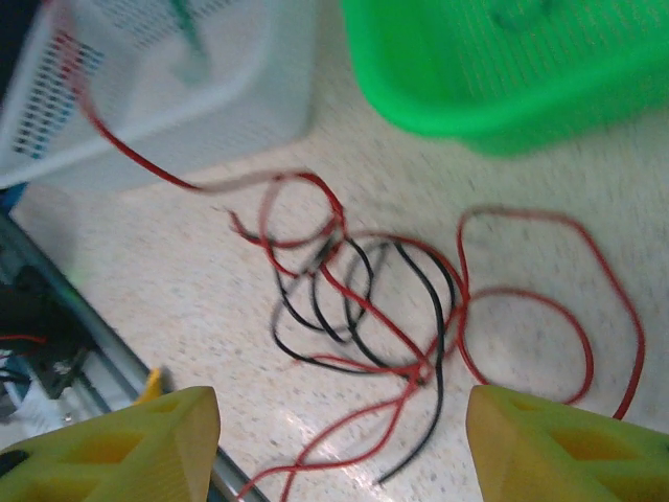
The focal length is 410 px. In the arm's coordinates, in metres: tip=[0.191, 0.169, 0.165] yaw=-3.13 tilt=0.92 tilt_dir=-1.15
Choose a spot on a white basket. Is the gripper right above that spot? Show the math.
White basket: pixel (249, 107)
Going straight down, the gripper lands at: (476, 408)
Offset right in the picture ≈ -0.112 m
Offset up in the picture ≈ 0.193 m
Picture right, in the arm's axes = (cos(yaw), sin(yaw)) = (cos(-3.13), sin(-3.13)) = (-1.000, -0.012)
Picture up, in the arm's axes = (-sin(yaw), cos(yaw)) = (0.012, -1.000)
Move = offset right × picture right + offset up × picture up = -0.112 × (-1.000, -0.012) + 0.193 × (0.012, -1.000) = (0.114, -0.192) m
Goal = tip + move = (0.191, 0.169) + (0.114, -0.192) = (0.305, -0.023) m
Length of the move = √(0.114² + (-0.192)²) = 0.223 m
Lined up (within 0.02 m)? 0.223 ≥ 0.02, so no
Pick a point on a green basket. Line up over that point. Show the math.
Green basket: pixel (509, 77)
Going straight down, the gripper lands at: (476, 408)
Offset right in the picture ≈ 0.049 m
Offset up in the picture ≈ 0.204 m
Picture right, in the arm's axes = (cos(yaw), sin(yaw)) = (cos(-3.13), sin(-3.13)) = (-1.000, -0.012)
Picture up, in the arm's axes = (-sin(yaw), cos(yaw)) = (0.012, -1.000)
Move = offset right × picture right + offset up × picture up = 0.049 × (-1.000, -0.012) + 0.204 × (0.012, -1.000) = (-0.047, -0.205) m
Goal = tip + move = (0.191, 0.169) + (-0.047, -0.205) = (0.144, -0.036) m
Length of the move = √((-0.047)² + (-0.205)²) = 0.210 m
Already lined up (within 0.02 m)? 0.210 ≥ 0.02, so no
